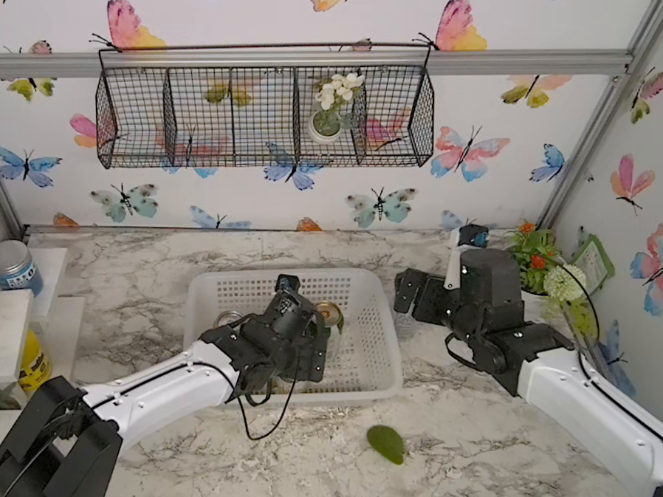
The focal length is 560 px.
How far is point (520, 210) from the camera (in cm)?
122.7
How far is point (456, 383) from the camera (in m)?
0.99
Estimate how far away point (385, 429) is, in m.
0.93
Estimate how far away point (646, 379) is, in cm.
100.7
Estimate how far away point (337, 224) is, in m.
1.24
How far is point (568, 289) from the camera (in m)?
0.94
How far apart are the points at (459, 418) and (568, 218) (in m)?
0.56
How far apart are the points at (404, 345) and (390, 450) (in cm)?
22.0
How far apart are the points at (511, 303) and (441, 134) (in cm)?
54.1
